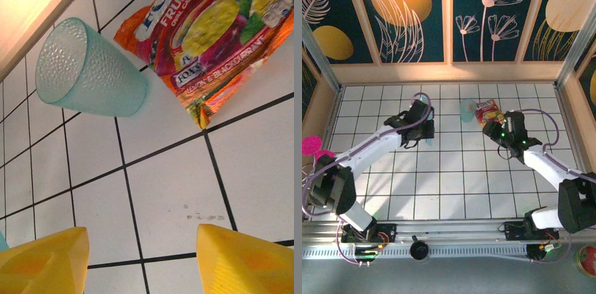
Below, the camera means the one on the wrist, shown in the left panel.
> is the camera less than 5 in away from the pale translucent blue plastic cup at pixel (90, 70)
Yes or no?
no
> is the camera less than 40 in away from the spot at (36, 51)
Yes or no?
yes
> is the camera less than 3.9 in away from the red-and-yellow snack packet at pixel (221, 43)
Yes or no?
no
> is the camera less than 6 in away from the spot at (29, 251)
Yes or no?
yes
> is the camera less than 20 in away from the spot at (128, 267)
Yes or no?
yes
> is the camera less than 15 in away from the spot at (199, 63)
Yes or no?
yes
